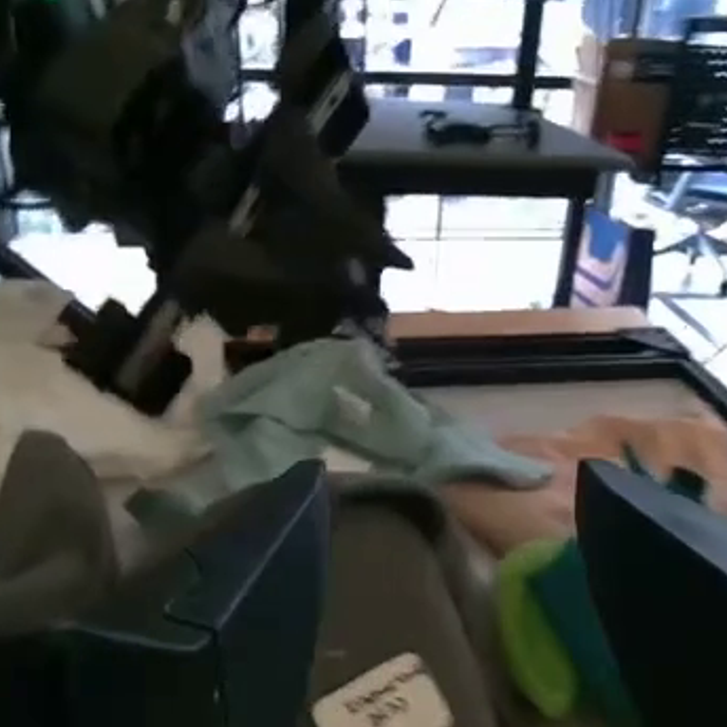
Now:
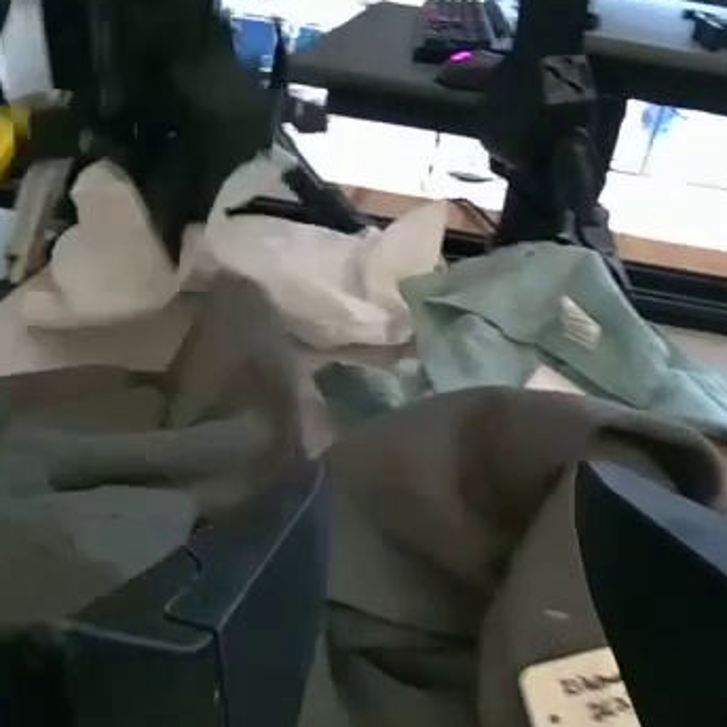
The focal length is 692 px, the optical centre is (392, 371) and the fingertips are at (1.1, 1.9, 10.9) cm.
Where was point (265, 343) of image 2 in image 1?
[70, 486]
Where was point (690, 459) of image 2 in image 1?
[423, 506]
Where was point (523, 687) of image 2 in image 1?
[316, 717]
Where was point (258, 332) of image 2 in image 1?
[63, 477]
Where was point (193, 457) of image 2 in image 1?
[15, 604]
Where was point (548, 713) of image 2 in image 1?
out of view
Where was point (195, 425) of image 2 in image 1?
[13, 577]
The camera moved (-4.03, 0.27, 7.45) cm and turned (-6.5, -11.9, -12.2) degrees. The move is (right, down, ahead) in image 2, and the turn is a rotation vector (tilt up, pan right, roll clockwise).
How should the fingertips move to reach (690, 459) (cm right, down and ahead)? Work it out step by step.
Same point in image 1: (423, 506)
Lens distortion: small
Without the rotation = (423, 506) rotated by (6.5, 11.9, 12.2) degrees = (546, 448)
Disparity in x = 546 - 690 = -144 px
Pixels from centre = 546 - 392 = 154 px
Depth = (focal length * move right - pixels from centre * move ahead) / disparity = (692 * (-4.03) - 154 * 7.45) / (-144) = (-2788.76 - 1147.3) / (-144) = -3936.06 / (-144) = 27.3 cm
Right of the camera = (x - centre x) * depth / focal length = (690 - 392) * 27.3 / 692 = 11.8 cm
Down from the camera = (y - centre y) * depth / focal length = (459 - 371) * 27.3 / 692 = 3.5 cm
From the fingertips = (right, down, depth) - fingertips = (11.8, 3.5, 27.3) - (1.1, 1.9, 10.9) = (10.7, 1.6, 16.4) cm
Between the fingers? no
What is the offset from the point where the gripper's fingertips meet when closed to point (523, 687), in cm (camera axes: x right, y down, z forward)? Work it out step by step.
Same point in image 1: (316, 717)
Lens distortion: small
Without the rotation = (316, 717) rotated by (6.5, 11.9, 12.2) degrees = (400, 614)
Disparity in x = 400 - 523 = -123 px
Pixels from centre = 400 - 392 = 8 px
Depth = (focal length * move right - pixels from centre * move ahead) / disparity = (692 * (-4.03) - 8 * 7.45) / (-123) = (-2788.76 - 59.6) / (-123) = -2848.36 / (-123) = 23.2 cm
Right of the camera = (x - centre x) * depth / focal length = (523 - 392) * 23.2 / 692 = 4.4 cm
Down from the camera = (y - centre y) * depth / focal length = (687 - 371) * 23.2 / 692 = 10.6 cm
From the fingertips = (right, down, depth) - fingertips = (4.4, 10.6, 23.2) - (1.1, 1.9, 10.9) = (3.3, 8.7, 12.3) cm
Between the fingers? no
